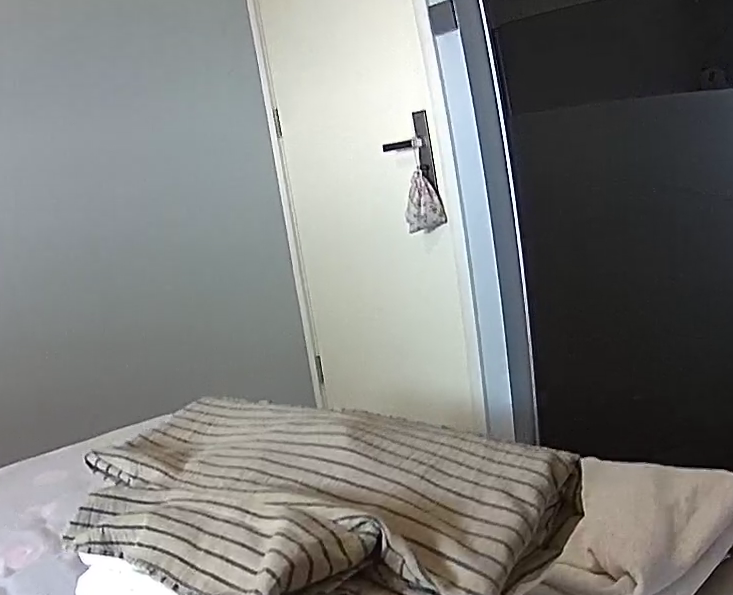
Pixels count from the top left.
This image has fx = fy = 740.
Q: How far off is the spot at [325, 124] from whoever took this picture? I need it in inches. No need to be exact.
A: Approximately 92 in.
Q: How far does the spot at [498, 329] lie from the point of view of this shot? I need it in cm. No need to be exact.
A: Approximately 196 cm.
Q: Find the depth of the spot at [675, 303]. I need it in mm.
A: Approximately 1568 mm.
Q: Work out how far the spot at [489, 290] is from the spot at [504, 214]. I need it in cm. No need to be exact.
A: Approximately 20 cm.
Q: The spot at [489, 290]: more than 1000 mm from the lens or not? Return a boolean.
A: True
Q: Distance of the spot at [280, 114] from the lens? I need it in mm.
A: Approximately 2511 mm.
